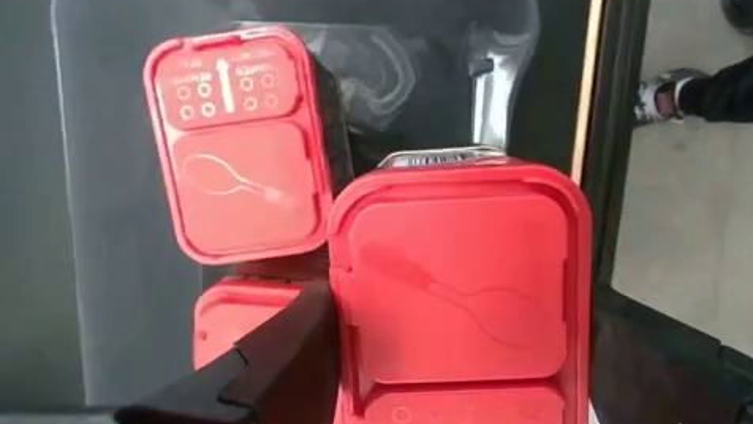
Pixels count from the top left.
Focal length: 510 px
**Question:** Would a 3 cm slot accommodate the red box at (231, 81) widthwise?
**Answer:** No.

